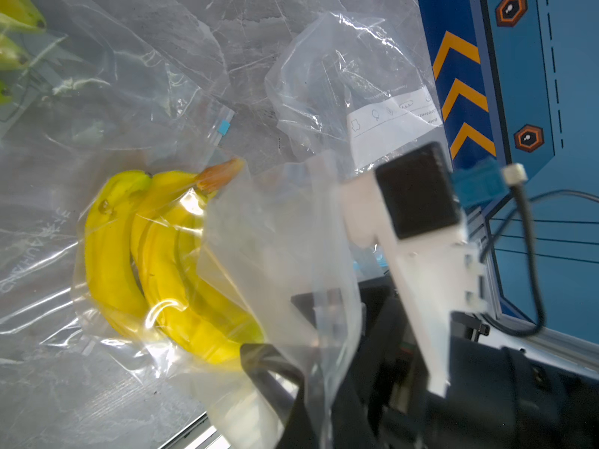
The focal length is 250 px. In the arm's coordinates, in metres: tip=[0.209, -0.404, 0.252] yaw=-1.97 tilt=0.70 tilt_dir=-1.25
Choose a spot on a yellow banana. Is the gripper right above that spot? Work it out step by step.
Yellow banana: pixel (114, 289)
Where the gripper would land: (219, 261)
Gap right in the image ~ -0.089 m
Gap up in the image ~ -0.007 m
Image right, in the arm's axes = (cos(yaw), sin(yaw)) = (cos(-1.97), sin(-1.97)) = (-0.389, -0.921)
Image up, in the arm's axes = (-sin(yaw), cos(yaw)) = (0.921, -0.389)
Move = gap right * image right + gap up * image up = -0.089 * (-0.389, -0.921) + (-0.007) * (0.921, -0.389) = (0.028, 0.085) m
New position = tip + move = (0.209, -0.404) + (0.028, 0.085) = (0.237, -0.319) m
Length of the move = sqrt(0.028**2 + 0.085**2) = 0.089 m
Lined up (within 0.02 m)? 0.089 >= 0.02, so no
